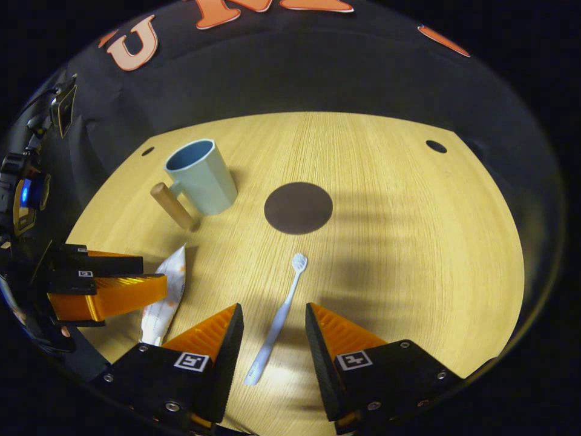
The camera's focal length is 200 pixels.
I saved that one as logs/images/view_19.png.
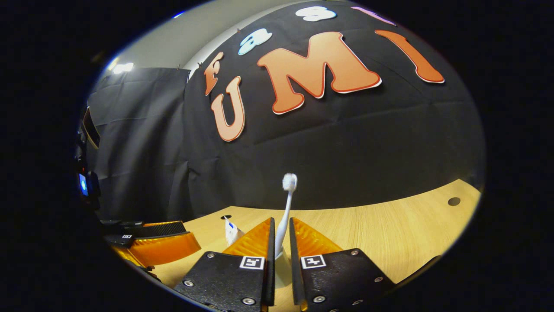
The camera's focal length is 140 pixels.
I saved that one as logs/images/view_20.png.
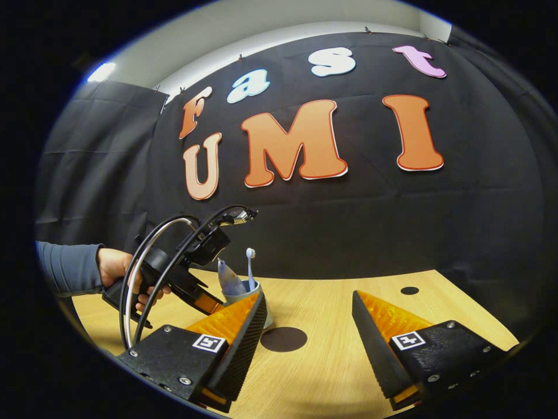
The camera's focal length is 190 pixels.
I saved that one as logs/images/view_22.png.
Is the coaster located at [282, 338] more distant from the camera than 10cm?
Yes.
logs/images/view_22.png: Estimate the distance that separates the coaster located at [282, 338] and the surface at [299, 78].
My estimate is 92.1cm.
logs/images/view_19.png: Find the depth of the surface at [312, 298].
Approximately 19.5cm.
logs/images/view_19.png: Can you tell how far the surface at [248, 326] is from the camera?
That's 18.0cm.
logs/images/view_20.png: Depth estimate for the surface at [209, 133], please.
About 68.9cm from the camera.
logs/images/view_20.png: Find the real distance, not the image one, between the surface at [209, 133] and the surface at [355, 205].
Somewhere around 77.7cm.
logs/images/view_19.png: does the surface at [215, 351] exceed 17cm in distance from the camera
No.
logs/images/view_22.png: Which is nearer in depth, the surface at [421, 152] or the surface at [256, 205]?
The surface at [421, 152] is nearer.
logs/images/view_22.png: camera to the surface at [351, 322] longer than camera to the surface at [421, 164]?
No.
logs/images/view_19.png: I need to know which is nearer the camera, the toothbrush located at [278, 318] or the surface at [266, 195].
The toothbrush located at [278, 318].
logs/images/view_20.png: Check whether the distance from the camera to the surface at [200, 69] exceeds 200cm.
No.
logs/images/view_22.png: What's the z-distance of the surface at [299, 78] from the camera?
Depth: 55.8cm.
